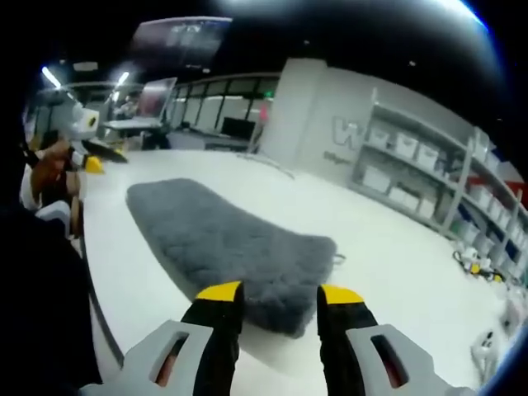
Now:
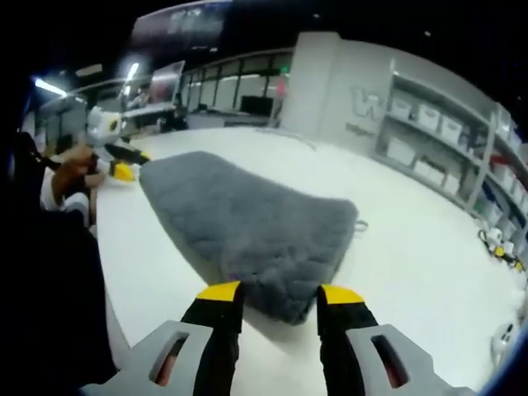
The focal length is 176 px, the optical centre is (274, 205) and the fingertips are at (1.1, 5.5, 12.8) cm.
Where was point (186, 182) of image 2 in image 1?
[175, 210]
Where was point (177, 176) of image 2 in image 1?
[164, 204]
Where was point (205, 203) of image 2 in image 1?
[196, 232]
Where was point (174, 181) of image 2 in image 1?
[163, 207]
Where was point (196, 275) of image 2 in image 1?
[186, 300]
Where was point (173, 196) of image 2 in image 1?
[165, 225]
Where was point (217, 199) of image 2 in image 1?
[207, 230]
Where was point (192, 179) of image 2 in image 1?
[180, 207]
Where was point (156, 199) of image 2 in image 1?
[145, 223]
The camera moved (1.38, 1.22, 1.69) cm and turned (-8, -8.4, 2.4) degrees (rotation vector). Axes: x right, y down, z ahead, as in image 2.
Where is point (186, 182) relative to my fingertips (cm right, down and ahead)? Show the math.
Match in image 1: (175, 210)
Lens distortion: too large to triangulate
Depth ~ 23.0 cm
Right of the camera ~ -12.7 cm
Down from the camera ~ -3.3 cm
From the fingertips = (right, down, depth) - fingertips = (-12.7, -3.3, 23.0) - (1.1, 5.5, 12.8) = (-13.8, -8.8, 10.2) cm
If I closed now, would that point be between the fingertips? no
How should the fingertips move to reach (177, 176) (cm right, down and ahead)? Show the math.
Match in image 1: (164, 204)
Lens distortion: too large to triangulate
Depth ~ 24.3 cm
Right of the camera ~ -15.2 cm
Down from the camera ~ -4.5 cm
From the fingertips = (right, down, depth) - fingertips = (-15.2, -4.5, 24.3) - (1.1, 5.5, 12.8) = (-16.3, -10.0, 11.5) cm
If I closed now, would that point be between the fingertips? no
